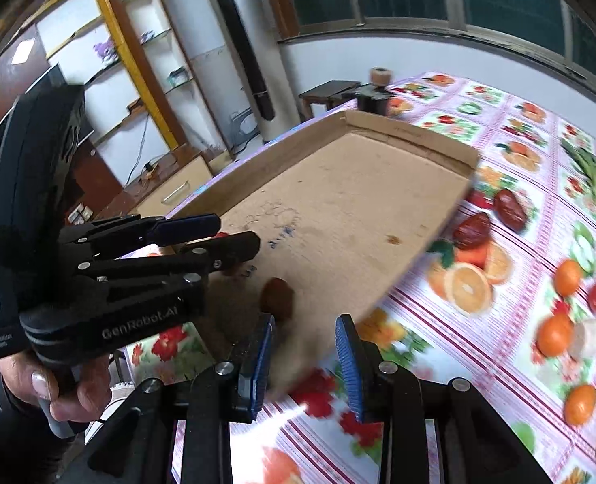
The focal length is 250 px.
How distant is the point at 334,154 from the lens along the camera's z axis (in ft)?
1.01

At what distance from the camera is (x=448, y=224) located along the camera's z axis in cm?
20.2

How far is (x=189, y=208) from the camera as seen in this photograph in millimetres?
251

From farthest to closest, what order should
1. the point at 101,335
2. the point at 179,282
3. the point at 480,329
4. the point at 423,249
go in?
the point at 423,249 > the point at 480,329 > the point at 179,282 > the point at 101,335

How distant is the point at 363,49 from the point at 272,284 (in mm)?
1664

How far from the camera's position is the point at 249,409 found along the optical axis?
0.211 feet

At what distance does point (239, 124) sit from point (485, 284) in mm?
2275

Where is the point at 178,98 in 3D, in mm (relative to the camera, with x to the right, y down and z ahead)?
(-924, -1130, 1545)

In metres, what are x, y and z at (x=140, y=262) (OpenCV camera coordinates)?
(-0.072, 0.008, 0.097)

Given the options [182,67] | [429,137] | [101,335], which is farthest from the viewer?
[182,67]

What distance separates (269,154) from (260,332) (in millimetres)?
237

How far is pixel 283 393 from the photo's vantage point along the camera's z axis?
0.14m

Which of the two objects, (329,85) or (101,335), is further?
(329,85)

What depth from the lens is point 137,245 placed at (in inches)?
5.85

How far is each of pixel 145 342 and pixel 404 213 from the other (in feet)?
0.90

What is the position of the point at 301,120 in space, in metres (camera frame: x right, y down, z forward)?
(0.029, -1.119, 2.096)

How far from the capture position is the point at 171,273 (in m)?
0.10

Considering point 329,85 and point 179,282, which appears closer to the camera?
point 179,282

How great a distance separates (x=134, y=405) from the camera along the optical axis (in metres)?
0.05

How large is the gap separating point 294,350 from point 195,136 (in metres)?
2.13

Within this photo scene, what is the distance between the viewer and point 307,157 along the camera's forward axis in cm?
31.7

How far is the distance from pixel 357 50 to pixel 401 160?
1.51 metres

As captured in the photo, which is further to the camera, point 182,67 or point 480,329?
point 182,67
